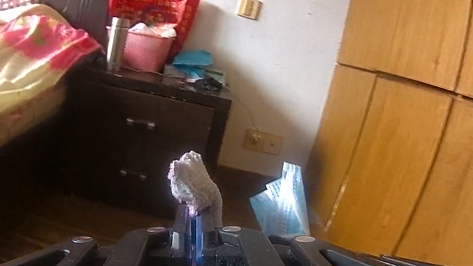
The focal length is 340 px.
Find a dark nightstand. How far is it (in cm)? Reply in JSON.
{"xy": [129, 122], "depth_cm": 104.6}
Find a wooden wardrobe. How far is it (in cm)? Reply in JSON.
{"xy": [435, 159], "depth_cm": 59.9}
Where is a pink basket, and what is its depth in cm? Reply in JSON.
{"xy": [145, 52], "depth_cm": 115.7}
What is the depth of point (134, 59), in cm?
115.6
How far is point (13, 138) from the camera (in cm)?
75.3
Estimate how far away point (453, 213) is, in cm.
50.3
